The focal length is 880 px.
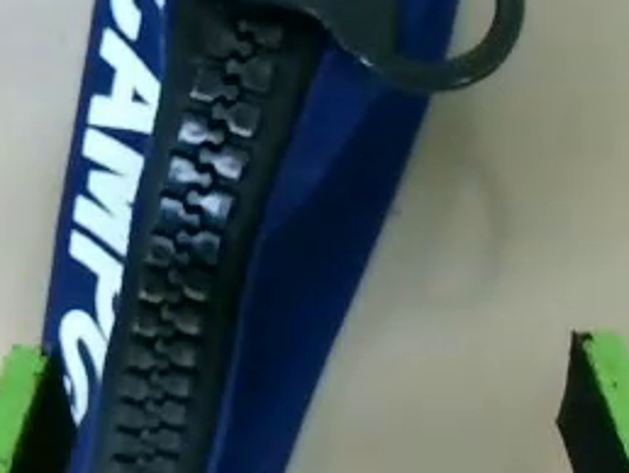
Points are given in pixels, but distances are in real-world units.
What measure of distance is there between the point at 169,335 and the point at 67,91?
0.343 feet

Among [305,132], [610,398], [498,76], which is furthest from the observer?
[498,76]

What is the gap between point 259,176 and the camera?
153 mm

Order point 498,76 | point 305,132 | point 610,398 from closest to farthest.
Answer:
point 610,398 < point 305,132 < point 498,76

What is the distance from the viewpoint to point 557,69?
241 mm

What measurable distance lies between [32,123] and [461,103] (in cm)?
12.2

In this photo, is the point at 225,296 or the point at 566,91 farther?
the point at 566,91

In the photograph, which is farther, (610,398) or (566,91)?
(566,91)

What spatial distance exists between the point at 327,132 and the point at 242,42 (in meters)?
0.023

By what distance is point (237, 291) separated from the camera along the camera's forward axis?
0.162m

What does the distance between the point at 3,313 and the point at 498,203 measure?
157 mm

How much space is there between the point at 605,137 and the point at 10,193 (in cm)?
17.6

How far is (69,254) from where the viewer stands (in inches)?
9.84

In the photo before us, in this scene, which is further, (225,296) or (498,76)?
(498,76)

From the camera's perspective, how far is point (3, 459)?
4.37 inches

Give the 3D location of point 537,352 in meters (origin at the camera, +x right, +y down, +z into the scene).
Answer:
(0.072, 0.038, 0.281)

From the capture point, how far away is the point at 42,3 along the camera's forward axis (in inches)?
9.02

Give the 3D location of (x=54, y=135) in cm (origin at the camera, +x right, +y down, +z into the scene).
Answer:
(-7.4, -2.8, 24.6)

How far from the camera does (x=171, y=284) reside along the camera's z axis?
0.161m

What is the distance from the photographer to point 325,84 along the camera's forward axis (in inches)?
6.00

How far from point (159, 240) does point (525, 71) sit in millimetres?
129

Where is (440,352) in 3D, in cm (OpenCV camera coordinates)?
(4.0, 3.7, 27.9)

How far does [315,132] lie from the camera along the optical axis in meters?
0.156
